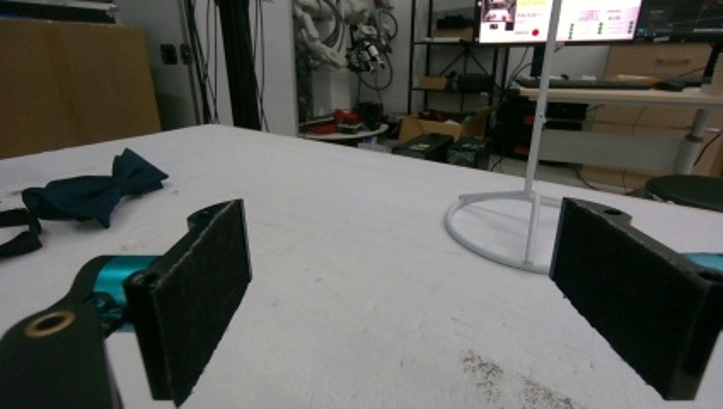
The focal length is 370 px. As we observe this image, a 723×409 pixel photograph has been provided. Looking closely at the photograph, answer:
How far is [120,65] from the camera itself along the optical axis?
1732 mm

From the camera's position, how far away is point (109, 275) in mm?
66

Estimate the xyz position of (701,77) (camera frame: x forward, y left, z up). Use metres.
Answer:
(1.371, -1.263, 0.470)

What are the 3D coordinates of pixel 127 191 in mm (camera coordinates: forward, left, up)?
(348, 222, 11)

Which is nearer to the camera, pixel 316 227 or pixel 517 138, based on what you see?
pixel 316 227

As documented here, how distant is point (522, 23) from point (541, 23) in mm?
71

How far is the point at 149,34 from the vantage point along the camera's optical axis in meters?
2.132

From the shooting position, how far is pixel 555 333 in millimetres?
190

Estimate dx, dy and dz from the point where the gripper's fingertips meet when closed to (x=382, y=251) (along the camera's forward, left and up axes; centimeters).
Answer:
(15.5, -0.6, -2.8)

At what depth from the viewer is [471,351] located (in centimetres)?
17.9

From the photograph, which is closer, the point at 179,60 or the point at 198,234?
the point at 198,234

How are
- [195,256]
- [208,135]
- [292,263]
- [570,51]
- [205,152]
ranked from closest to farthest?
1. [195,256]
2. [292,263]
3. [205,152]
4. [208,135]
5. [570,51]

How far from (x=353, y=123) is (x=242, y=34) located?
176.7 cm

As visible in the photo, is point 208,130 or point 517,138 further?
point 517,138

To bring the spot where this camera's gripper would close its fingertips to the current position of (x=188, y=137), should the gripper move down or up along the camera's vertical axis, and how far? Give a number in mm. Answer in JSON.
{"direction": "up", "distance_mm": 117}

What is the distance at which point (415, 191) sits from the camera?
0.378 meters

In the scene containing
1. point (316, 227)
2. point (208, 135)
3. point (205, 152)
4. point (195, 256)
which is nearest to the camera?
point (195, 256)

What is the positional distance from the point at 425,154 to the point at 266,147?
1.179m

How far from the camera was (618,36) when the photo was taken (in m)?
1.424

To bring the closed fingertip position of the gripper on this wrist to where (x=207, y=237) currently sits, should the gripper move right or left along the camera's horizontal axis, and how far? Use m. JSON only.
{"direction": "left", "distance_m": 0.040}

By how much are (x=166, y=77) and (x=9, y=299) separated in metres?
2.338

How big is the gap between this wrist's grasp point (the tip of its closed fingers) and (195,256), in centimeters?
5.9

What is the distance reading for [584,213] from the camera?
0.088 m

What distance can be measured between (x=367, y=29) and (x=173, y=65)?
166.6 cm

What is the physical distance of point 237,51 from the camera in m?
1.382

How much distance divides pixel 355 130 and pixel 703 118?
7.081 feet

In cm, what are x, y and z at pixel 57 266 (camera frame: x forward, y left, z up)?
(24.6, 20.4, -4.2)
